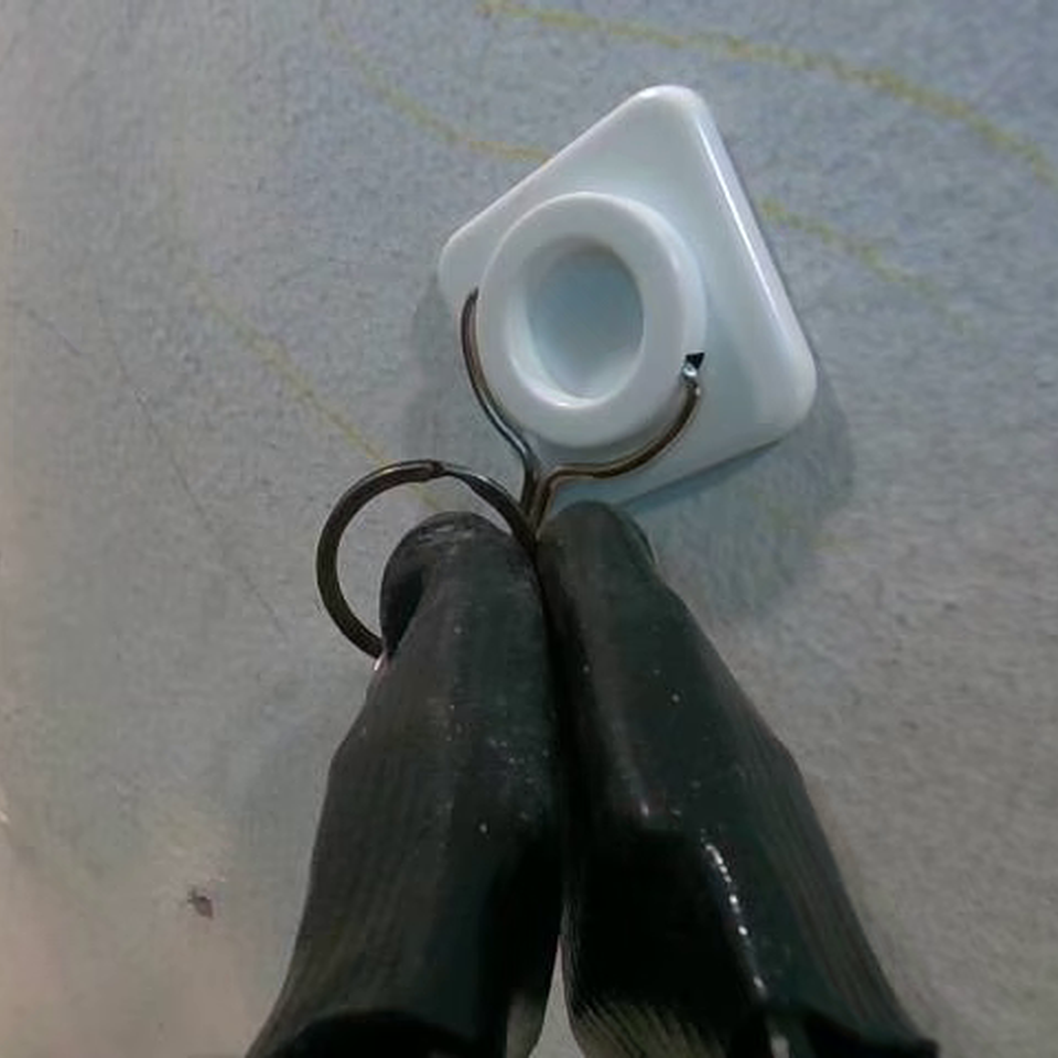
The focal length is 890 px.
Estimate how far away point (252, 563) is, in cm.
15.2
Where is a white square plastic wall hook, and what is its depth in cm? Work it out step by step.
Position in the image: (620, 263)
Opposite edges: (554, 157), (699, 471)
Size in pixels = sqrt((699 - 554)^2 + (471 - 157)^2) = 346 px
Actual size: about 4.0 cm
Distance = focal length * actual size / size in pixels = 890 * 4.0 / 346 = 10.3 cm
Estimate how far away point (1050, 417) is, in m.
0.082
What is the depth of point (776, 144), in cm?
9.3
